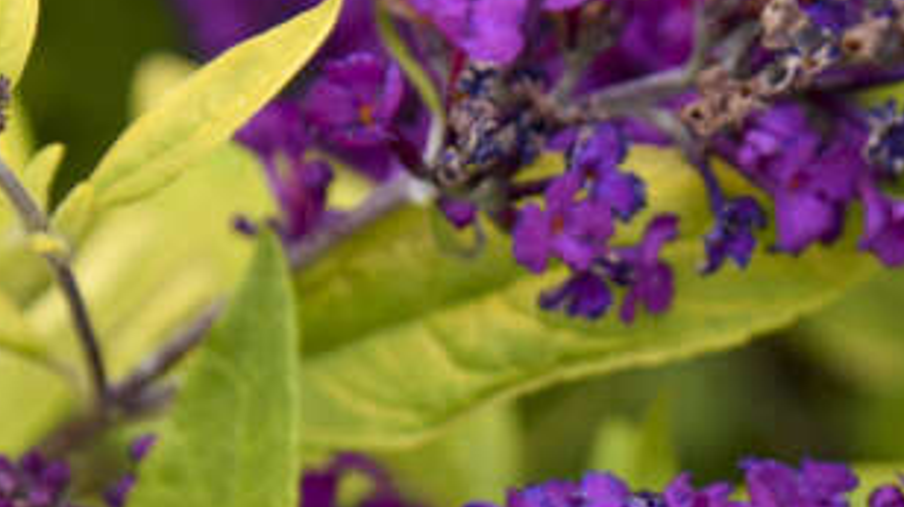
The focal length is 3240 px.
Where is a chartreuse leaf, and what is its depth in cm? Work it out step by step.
Location: (500, 332)
Endpoints: (306, 356), (870, 262)
Apparent size = √((870 - 306)² + (356 - 262)²) = 572 px
Real size ≈ 5.9 cm
Distance from the camera = focal length · real size / apparent size = 3240 · 5.9 / 572 = 33.4 cm
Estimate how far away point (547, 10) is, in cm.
31.3
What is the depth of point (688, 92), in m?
0.321
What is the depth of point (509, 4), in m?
0.308
